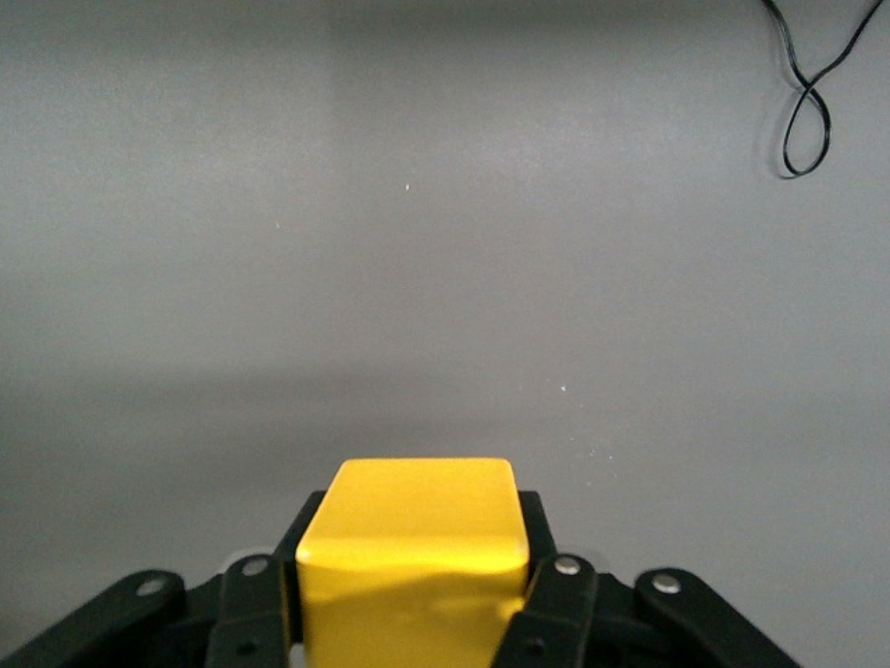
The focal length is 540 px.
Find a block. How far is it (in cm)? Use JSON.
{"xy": [413, 529], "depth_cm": 12.0}
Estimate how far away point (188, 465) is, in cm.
53.1
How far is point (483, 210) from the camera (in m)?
0.476
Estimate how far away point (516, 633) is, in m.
0.088
